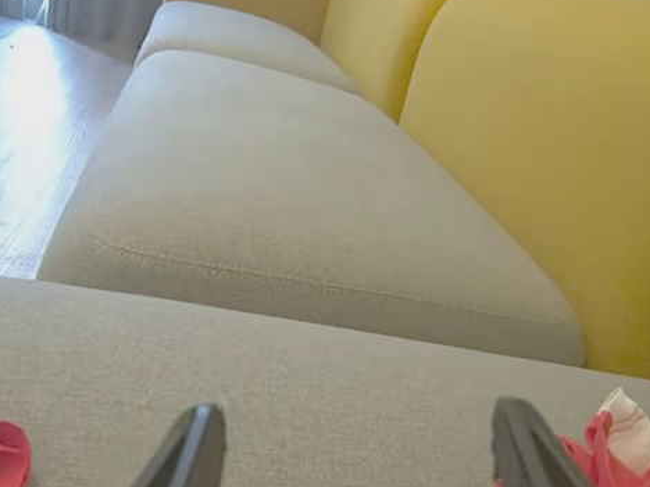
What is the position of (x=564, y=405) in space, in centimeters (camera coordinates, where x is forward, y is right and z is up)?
(42.7, 15.7, -10.5)

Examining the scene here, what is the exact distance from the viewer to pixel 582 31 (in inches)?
38.93

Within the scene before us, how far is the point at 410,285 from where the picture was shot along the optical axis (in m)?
0.67

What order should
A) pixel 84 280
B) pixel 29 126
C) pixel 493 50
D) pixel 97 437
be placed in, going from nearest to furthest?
pixel 97 437 < pixel 84 280 < pixel 493 50 < pixel 29 126

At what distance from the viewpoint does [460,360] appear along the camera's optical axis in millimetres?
465

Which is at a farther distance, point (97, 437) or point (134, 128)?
point (134, 128)

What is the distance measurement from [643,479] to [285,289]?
406 millimetres

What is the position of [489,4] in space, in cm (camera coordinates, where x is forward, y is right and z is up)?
(134.8, 30.9, 44.1)

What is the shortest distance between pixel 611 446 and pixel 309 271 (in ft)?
1.30

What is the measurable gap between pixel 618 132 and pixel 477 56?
1.755 feet

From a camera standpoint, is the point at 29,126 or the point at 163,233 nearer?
the point at 163,233

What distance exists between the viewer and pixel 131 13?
3.52 m

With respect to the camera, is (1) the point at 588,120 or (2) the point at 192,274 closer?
(2) the point at 192,274

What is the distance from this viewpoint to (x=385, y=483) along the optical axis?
0.997 ft

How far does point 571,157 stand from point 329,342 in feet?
1.94

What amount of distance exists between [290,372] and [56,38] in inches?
128.78

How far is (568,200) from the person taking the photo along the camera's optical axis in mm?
885

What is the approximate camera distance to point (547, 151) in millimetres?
968

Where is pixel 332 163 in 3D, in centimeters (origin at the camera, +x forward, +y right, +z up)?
(92.6, 1.1, 10.2)

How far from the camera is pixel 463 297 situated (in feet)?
2.25

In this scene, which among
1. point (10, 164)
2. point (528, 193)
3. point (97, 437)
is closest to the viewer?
point (97, 437)

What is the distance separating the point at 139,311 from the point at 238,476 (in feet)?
0.57

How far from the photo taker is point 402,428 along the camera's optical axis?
0.35 meters
